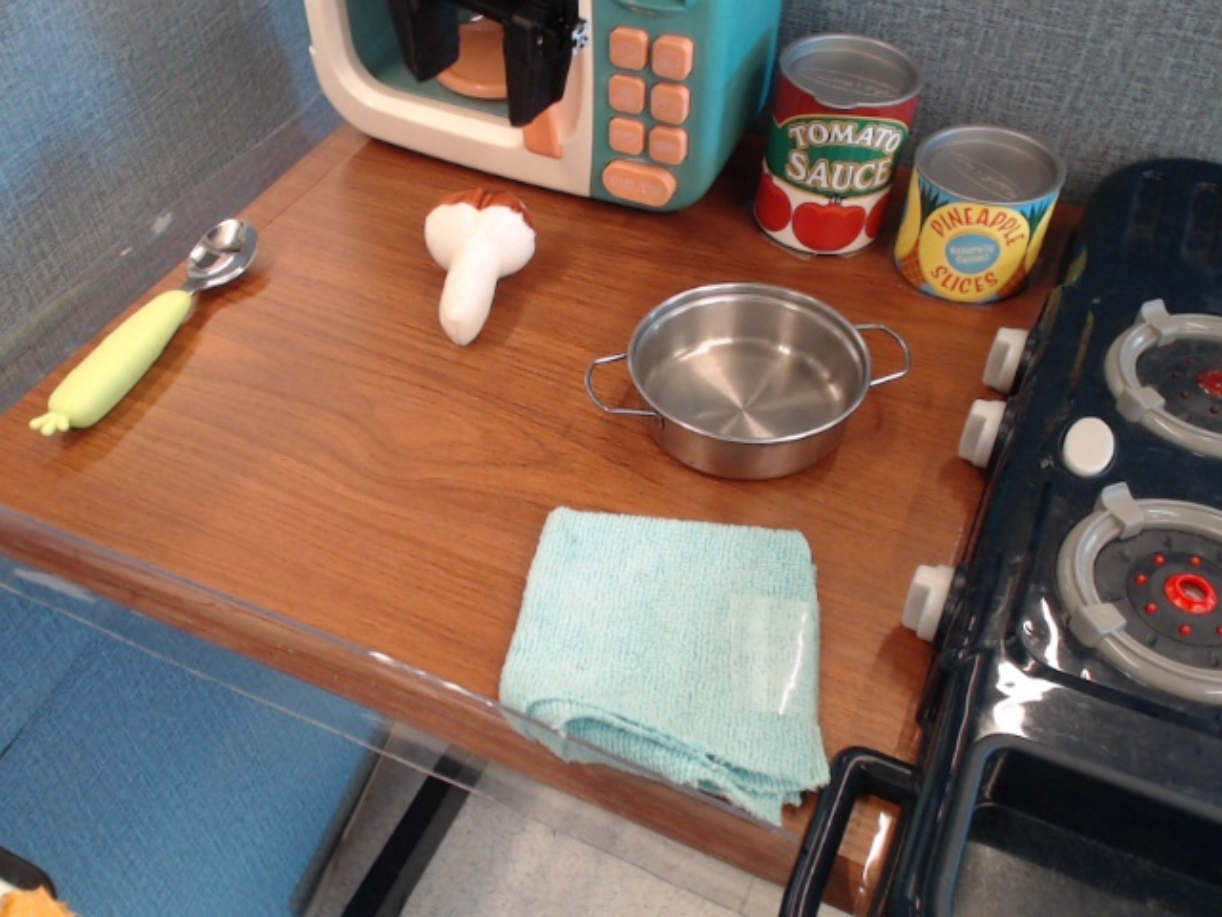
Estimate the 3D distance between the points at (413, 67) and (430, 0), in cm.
2.9
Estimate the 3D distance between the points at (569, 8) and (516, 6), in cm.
2.7
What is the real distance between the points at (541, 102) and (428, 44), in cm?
5.7
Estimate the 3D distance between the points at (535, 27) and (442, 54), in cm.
8.0
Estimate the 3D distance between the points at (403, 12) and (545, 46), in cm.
6.9
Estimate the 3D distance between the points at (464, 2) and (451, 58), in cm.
4.7
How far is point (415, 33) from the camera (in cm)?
47.7
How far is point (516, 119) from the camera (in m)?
0.470
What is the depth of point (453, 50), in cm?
50.1
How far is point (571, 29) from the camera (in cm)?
43.5
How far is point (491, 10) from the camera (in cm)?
45.1
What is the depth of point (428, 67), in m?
0.494
